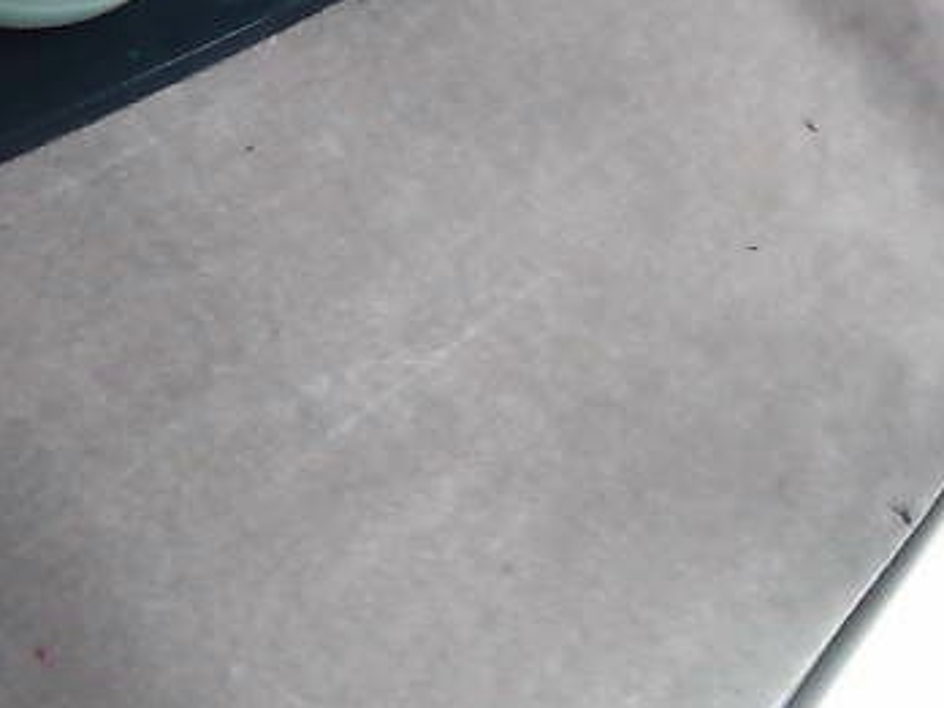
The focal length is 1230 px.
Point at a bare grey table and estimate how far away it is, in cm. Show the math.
Position in the image: (421, 462)
Edge pixels: (29, 158), (767, 707)
Span in pixels = sqrt((767 - 29)**2 + (707 - 158)**2) = 920 px
True span ~ 25.7 cm
Depth = focal length * true span / span in pixels = 1230 * 25.7 / 920 = 34.4 cm
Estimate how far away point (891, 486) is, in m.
0.42
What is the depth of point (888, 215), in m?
0.48
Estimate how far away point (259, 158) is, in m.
0.36
